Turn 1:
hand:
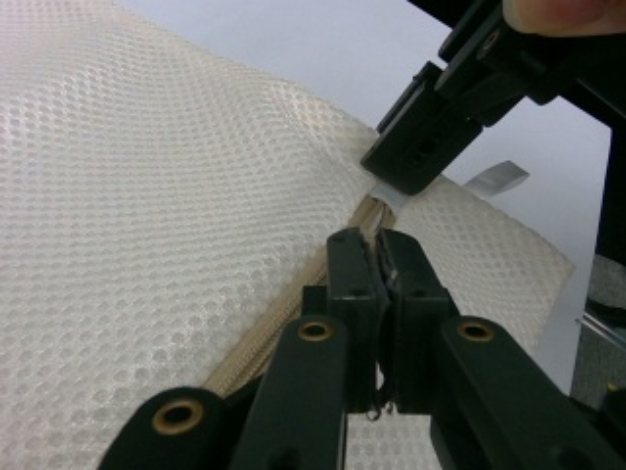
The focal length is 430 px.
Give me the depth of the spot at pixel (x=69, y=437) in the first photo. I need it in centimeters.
11.4
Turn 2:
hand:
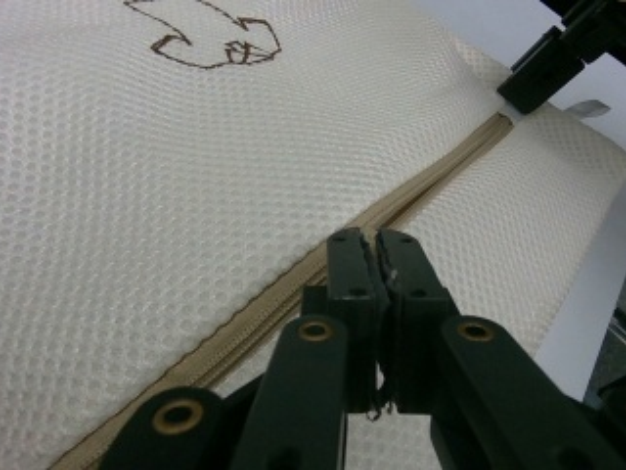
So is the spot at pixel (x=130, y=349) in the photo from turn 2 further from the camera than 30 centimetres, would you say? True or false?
false
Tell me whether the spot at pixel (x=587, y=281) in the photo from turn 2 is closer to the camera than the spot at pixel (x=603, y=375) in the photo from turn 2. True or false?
true
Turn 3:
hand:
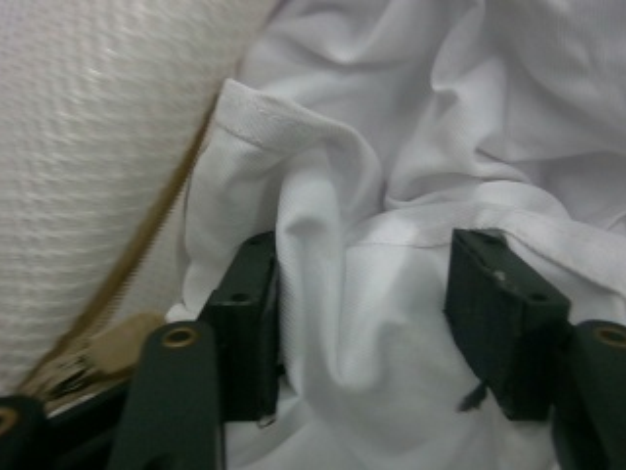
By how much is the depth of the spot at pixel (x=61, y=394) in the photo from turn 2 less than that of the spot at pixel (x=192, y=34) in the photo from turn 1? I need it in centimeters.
12.3
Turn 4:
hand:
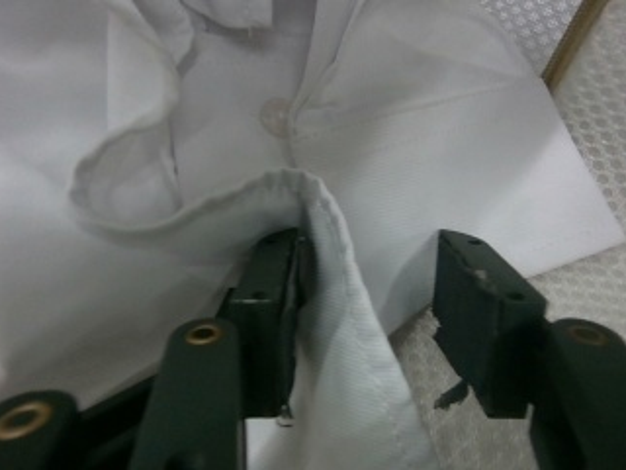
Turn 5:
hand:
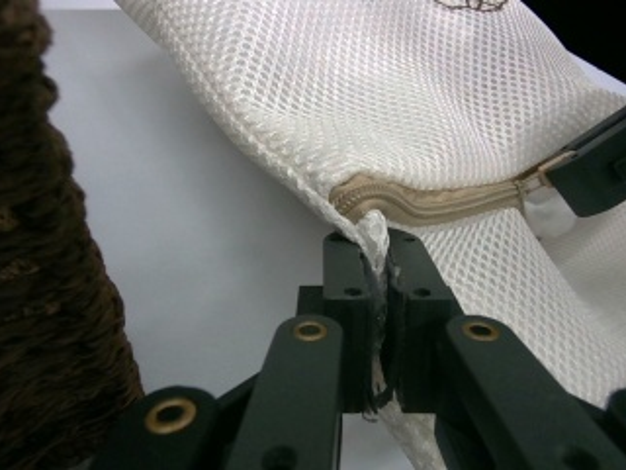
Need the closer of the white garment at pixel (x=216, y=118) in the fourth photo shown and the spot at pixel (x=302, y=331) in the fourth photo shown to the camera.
spot at pixel (x=302, y=331) in the fourth photo shown
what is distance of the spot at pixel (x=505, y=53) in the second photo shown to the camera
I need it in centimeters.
33.7
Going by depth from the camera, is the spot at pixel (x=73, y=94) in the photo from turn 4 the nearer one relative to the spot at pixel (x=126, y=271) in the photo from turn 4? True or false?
false
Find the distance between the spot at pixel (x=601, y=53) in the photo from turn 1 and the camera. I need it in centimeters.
11.5
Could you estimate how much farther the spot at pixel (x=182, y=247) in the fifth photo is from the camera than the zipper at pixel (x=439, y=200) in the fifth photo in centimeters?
2.4
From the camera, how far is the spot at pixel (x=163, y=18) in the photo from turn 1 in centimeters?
23.3
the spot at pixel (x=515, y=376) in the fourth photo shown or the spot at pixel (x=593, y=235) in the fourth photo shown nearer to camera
spot at pixel (x=515, y=376) in the fourth photo shown
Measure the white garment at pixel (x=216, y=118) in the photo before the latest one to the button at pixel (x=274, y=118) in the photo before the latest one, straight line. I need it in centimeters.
1.6
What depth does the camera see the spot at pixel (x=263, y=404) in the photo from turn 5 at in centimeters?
5.4
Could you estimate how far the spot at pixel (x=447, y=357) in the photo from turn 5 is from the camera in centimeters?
6.6
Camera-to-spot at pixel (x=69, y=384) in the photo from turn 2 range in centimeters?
10.7
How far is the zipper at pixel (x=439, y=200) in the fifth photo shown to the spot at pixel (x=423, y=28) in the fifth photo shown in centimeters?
9.4
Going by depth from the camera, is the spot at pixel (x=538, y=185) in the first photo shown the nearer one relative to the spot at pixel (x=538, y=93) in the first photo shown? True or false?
false
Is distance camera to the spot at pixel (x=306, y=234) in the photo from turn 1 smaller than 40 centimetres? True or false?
true
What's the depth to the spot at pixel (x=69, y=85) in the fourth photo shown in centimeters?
12.0
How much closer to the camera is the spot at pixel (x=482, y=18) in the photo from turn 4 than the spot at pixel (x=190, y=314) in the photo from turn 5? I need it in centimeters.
3.2
